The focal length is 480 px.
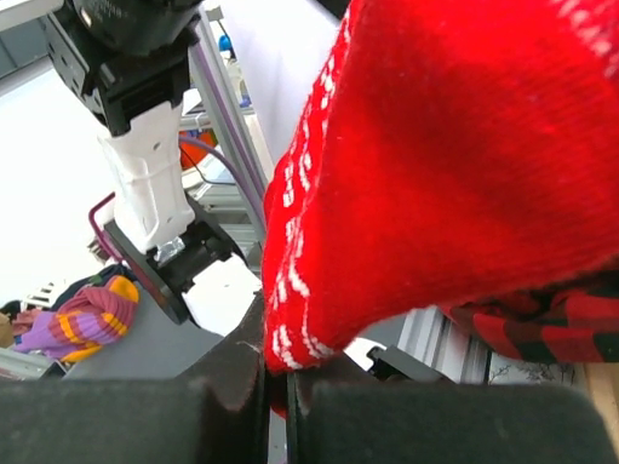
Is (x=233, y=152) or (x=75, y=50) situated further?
(x=233, y=152)

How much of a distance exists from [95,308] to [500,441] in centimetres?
65.8

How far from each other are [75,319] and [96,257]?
1755mm

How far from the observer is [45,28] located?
255mm

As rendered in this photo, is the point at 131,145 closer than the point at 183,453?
No

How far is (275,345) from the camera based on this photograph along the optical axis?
0.282 ft

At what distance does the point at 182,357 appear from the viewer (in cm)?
57.7

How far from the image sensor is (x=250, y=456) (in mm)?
52

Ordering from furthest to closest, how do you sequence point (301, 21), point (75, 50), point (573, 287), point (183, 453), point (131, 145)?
point (301, 21) → point (573, 287) → point (131, 145) → point (75, 50) → point (183, 453)

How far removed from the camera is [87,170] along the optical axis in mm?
2193

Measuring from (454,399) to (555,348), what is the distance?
1.225ft

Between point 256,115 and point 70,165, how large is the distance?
6.039 feet

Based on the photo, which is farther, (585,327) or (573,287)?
(573,287)

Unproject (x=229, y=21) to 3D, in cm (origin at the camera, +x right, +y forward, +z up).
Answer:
(-9.0, 52.8, 23.6)

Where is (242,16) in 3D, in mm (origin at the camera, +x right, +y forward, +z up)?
(-73, 518, 236)

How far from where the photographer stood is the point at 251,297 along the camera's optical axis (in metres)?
0.403

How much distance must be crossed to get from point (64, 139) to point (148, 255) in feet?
6.356

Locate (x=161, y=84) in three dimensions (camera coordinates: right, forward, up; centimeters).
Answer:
(-9.5, 30.1, 9.5)

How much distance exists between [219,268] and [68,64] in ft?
0.755

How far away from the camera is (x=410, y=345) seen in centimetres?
51.0

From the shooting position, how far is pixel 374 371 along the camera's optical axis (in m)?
0.328

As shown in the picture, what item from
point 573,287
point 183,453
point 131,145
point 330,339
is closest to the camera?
point 183,453

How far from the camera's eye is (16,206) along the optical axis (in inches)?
74.96
